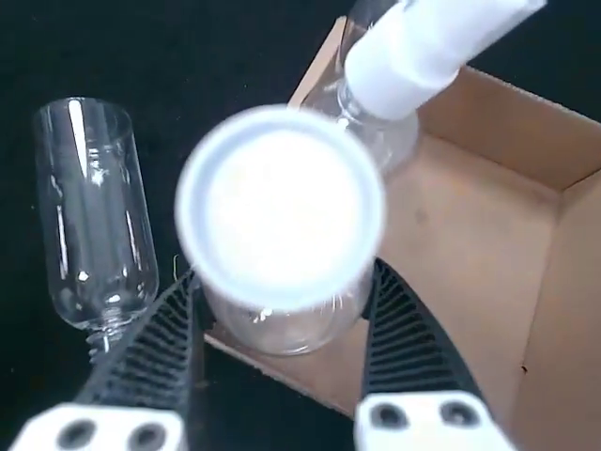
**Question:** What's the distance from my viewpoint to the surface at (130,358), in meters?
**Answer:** 0.090m.

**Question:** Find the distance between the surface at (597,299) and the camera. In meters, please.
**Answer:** 0.168m.

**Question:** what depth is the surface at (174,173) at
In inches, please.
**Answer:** 8.7in.

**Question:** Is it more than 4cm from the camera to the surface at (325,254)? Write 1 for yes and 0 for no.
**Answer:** 1

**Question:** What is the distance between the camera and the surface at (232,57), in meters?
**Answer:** 0.249m.

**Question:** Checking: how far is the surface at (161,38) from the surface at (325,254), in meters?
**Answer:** 0.222m.

